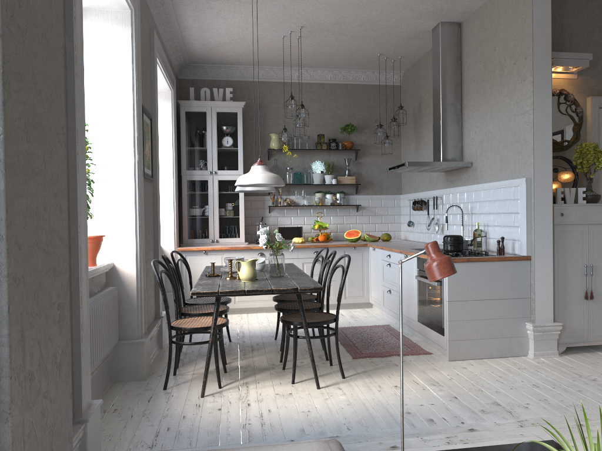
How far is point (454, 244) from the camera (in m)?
4.474
